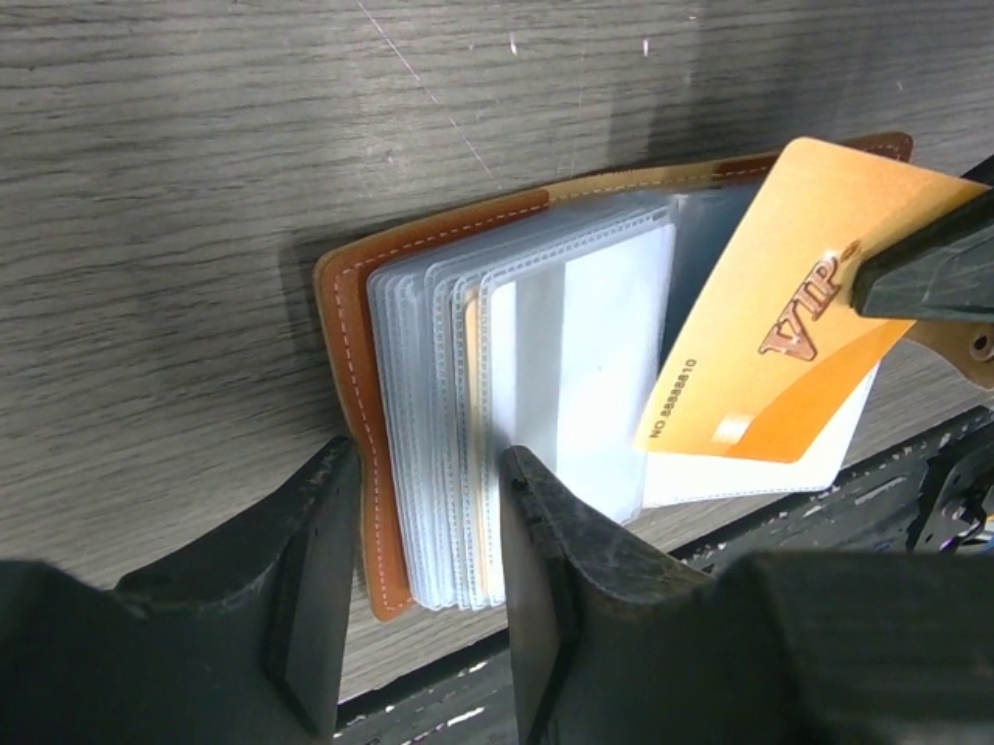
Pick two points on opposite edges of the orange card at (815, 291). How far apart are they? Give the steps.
Physical span ≈ 8.1 cm
Endpoints: (726, 455), (888, 158)
Apparent span = sqrt((888 - 726)^2 + (455 - 158)^2) = 338 px
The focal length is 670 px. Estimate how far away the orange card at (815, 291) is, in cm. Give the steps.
Depth = focal length * physical span / apparent span = 670 * 8.1 / 338 = 16.1 cm
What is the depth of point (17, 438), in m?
0.120
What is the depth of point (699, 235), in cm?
15.5
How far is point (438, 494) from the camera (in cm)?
14.8
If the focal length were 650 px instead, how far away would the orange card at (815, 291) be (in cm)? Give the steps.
Depth = focal length * physical span / apparent span = 650 * 8.1 / 338 = 15.6 cm
